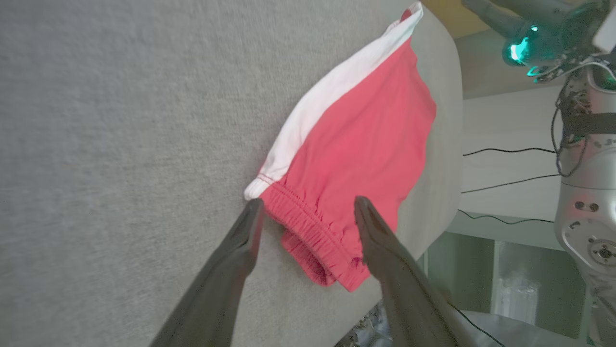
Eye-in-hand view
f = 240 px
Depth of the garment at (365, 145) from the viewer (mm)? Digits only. 220
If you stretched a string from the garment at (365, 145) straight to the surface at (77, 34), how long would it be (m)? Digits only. 0.202
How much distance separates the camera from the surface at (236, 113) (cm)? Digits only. 15.3
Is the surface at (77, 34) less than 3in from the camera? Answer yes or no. No.
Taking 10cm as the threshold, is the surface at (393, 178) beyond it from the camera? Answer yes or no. Yes.
